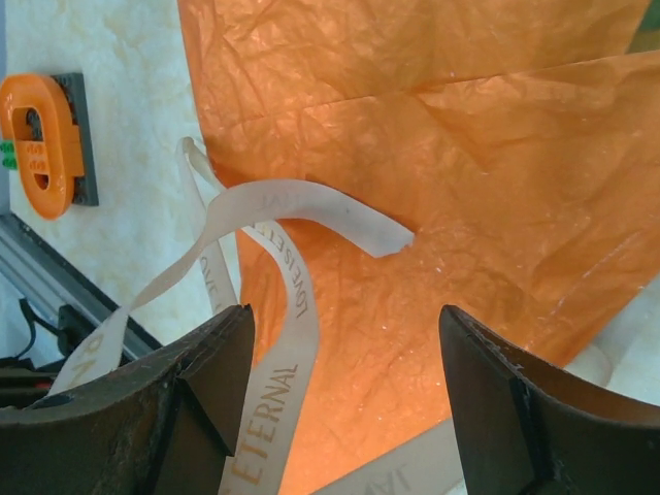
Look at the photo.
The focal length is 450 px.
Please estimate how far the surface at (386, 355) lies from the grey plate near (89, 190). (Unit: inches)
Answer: 14.0
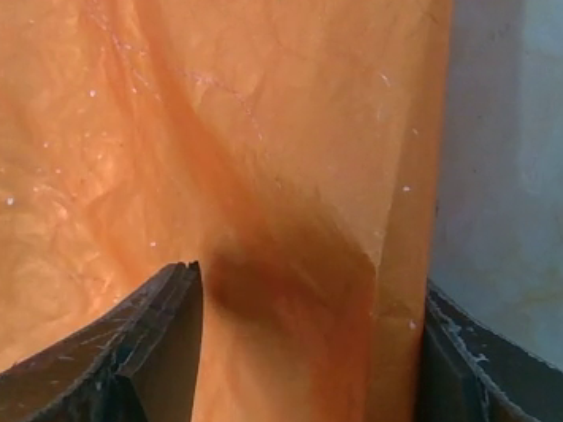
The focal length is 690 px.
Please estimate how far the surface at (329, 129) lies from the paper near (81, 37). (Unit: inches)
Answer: 3.1
